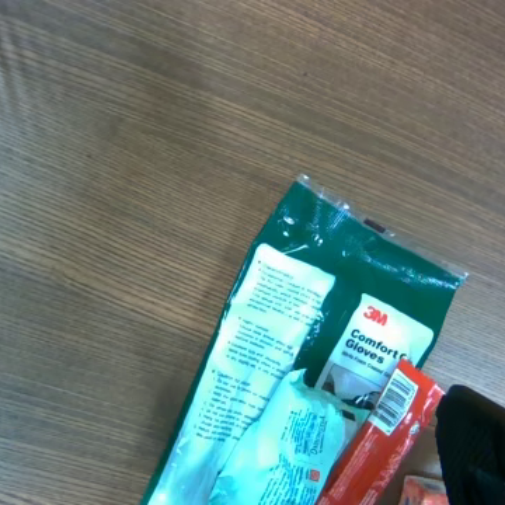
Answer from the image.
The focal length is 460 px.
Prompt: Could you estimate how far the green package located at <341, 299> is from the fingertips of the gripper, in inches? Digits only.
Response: 7.7

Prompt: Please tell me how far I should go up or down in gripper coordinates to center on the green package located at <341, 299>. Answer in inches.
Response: 2.8 down

